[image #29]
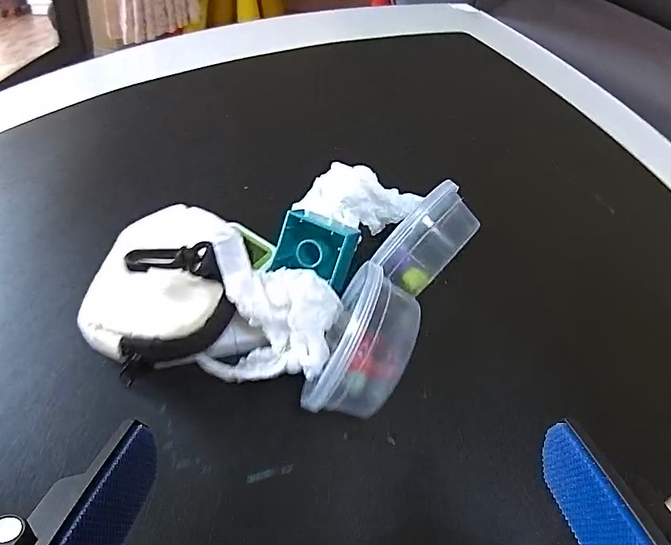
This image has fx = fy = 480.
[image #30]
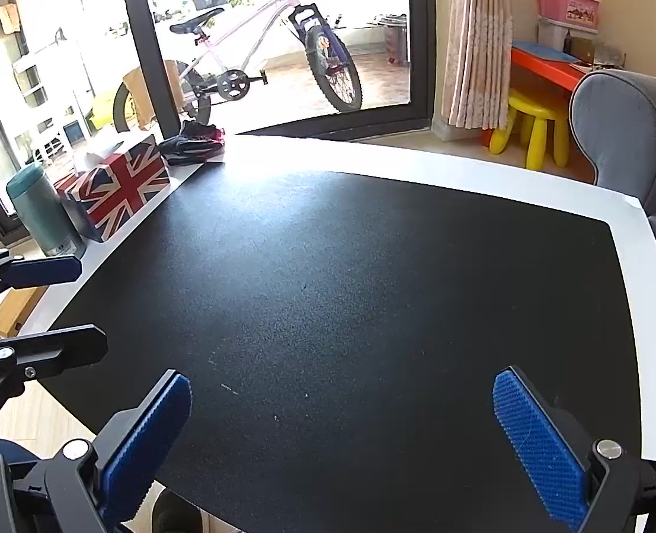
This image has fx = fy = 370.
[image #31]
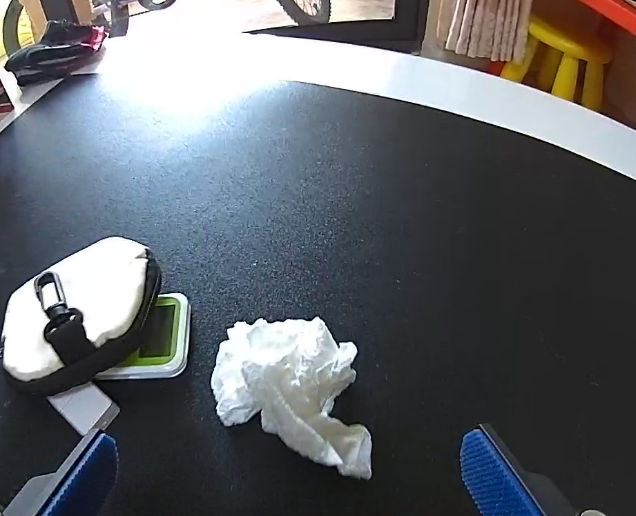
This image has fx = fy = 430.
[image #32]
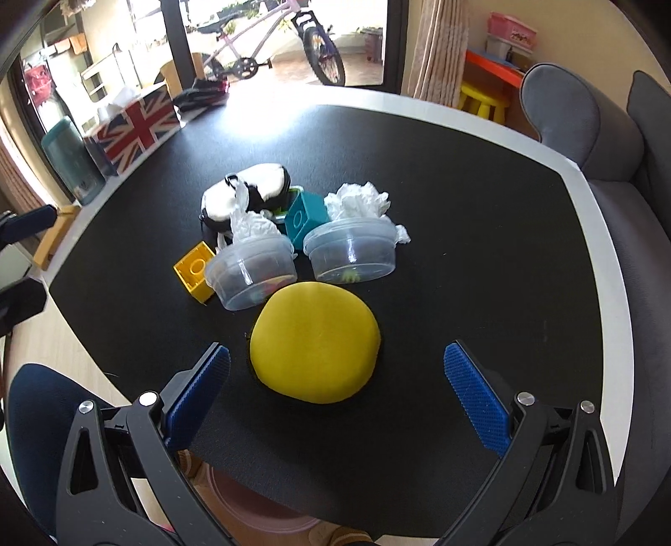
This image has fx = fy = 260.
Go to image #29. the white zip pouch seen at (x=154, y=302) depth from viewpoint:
0.19 m
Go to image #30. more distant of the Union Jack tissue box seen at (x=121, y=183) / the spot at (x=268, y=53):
the spot at (x=268, y=53)
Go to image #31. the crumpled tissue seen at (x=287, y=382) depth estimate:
0.13 m
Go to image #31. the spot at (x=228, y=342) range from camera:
0.15 m
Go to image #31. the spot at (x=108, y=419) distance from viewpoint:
0.15 m
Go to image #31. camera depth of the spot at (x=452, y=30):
1.06 m
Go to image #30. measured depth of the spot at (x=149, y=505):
0.59 m
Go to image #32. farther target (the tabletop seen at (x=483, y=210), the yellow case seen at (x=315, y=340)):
the tabletop
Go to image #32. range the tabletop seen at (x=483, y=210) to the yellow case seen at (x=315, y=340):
0.20 m
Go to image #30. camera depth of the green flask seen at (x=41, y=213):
0.38 m
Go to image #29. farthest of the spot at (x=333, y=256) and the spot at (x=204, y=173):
the spot at (x=204, y=173)
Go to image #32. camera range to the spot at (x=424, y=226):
0.21 m
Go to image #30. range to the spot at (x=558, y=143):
1.19 m
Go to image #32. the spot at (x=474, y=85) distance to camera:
0.92 m
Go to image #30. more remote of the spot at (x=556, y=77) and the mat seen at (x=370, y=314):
the spot at (x=556, y=77)
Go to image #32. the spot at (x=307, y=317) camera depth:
0.14 m
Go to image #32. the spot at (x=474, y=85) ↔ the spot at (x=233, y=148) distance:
1.34 m
